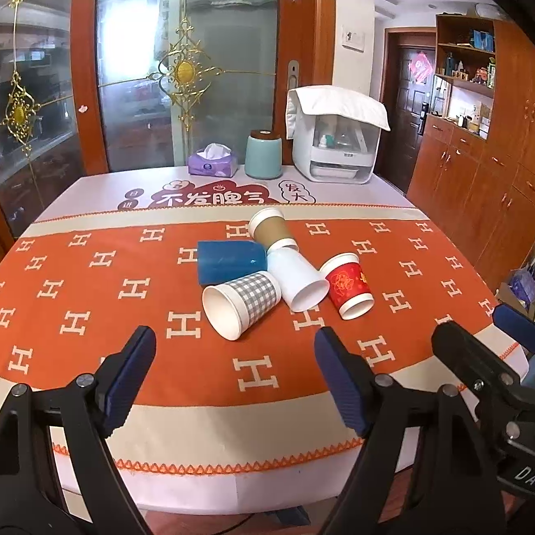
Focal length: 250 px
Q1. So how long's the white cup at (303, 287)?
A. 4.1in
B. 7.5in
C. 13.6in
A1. A. 4.1in

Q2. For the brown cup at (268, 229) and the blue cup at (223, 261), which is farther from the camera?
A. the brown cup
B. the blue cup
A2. A. the brown cup

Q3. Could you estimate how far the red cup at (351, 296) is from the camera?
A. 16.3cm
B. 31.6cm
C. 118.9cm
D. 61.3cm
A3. B. 31.6cm

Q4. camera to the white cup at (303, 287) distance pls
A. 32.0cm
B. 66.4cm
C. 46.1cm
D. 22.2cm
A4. A. 32.0cm

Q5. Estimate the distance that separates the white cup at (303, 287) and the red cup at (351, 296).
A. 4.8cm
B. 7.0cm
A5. B. 7.0cm

